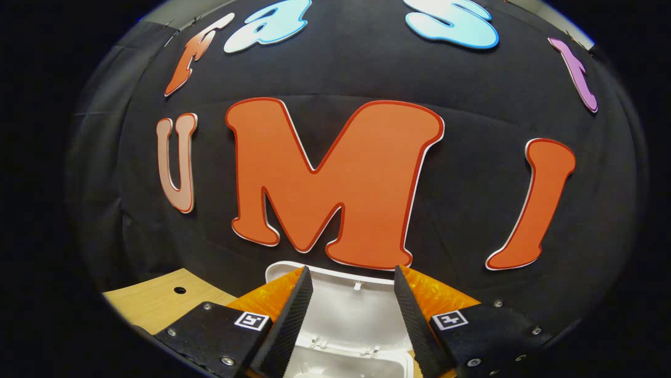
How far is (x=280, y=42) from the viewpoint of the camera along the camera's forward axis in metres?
0.25

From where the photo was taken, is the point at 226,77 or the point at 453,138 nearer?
the point at 453,138

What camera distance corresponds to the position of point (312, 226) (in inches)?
11.63

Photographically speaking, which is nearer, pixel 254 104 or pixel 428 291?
pixel 428 291

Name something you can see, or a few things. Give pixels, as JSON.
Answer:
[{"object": "open garbage bin", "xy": [350, 375]}, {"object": "table", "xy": [152, 300]}, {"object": "raised lid", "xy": [350, 307]}]

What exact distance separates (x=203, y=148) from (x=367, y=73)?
336 mm

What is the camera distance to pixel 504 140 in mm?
203

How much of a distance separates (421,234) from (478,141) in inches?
6.90

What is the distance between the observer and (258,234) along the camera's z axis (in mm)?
336

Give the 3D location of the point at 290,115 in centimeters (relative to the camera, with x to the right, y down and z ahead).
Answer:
(-6.7, -11.9, 26.5)

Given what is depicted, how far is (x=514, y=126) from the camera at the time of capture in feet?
0.63

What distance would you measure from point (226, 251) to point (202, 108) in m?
0.36

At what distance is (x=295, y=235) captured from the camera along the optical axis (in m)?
0.31

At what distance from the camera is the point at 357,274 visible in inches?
12.33

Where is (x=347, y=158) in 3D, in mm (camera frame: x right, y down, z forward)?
(16, -45, 257)

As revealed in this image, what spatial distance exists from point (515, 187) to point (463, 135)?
5.20 inches

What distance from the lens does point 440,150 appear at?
23.2 cm

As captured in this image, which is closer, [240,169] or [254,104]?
[254,104]
